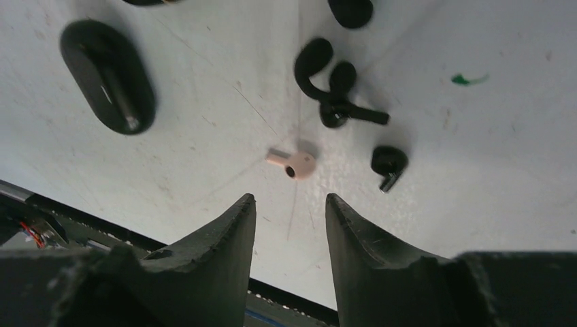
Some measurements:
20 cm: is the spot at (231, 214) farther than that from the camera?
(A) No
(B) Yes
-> A
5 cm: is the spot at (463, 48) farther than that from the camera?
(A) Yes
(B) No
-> A
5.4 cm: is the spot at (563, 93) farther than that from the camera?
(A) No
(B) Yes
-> B
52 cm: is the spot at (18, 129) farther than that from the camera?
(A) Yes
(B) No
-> B
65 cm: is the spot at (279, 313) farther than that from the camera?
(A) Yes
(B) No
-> B
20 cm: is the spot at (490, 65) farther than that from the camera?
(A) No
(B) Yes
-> A
